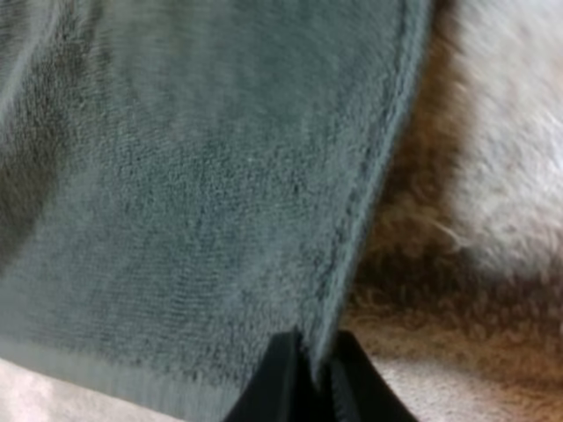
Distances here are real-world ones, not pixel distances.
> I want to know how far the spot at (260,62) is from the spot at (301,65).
approximately 0.012 meters
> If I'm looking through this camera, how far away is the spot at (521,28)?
approximately 0.106 meters
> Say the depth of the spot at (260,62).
approximately 0.129 meters
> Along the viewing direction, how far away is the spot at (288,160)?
approximately 0.128 meters
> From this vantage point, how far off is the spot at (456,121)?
approximately 0.118 meters
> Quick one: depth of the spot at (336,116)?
approximately 0.119 meters
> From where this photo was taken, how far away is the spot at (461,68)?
approximately 0.114 meters
